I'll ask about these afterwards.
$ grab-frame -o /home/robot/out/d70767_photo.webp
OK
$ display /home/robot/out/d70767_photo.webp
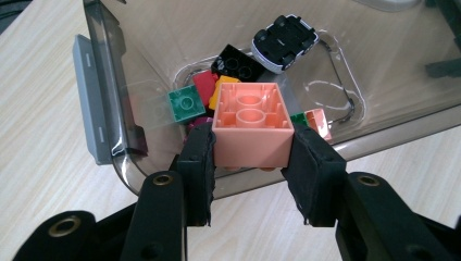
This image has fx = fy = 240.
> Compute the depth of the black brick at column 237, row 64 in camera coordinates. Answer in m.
~0.240 metres
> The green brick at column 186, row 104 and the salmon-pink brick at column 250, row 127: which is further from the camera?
The green brick
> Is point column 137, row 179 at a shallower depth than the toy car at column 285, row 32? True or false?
True
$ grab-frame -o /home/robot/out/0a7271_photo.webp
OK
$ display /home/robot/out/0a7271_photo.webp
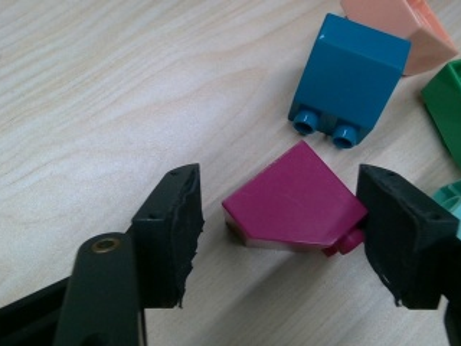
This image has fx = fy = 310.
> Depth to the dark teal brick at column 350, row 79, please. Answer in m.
~0.107 metres
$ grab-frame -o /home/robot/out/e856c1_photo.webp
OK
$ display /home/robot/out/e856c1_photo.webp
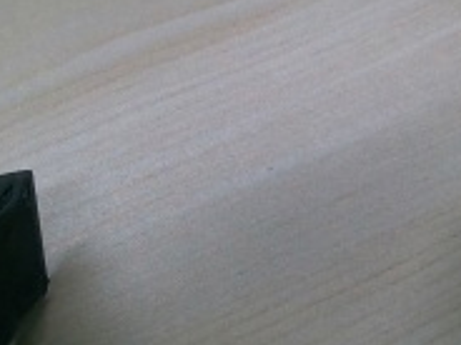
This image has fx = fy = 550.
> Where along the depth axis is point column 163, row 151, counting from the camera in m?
~0.113 metres
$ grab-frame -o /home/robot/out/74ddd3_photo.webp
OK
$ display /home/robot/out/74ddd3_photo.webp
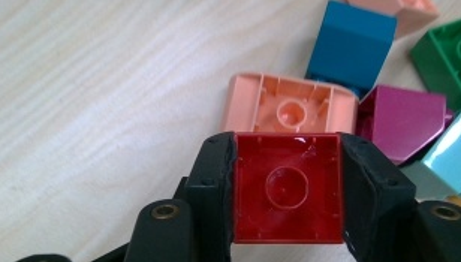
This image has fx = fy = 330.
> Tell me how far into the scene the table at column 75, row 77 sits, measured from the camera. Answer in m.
~0.177 metres
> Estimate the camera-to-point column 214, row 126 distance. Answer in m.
~0.164 metres
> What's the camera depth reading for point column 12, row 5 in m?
~0.192 metres
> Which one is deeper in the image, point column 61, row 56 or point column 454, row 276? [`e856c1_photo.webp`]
Point column 61, row 56
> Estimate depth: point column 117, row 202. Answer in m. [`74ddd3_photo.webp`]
~0.157 metres
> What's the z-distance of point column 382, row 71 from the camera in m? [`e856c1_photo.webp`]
~0.120 metres
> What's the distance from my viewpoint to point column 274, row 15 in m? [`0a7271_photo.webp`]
~0.149 metres
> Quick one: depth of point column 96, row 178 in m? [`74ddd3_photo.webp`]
~0.161 metres
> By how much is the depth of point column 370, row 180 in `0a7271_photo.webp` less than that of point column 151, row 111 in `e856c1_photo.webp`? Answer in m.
0.035 metres
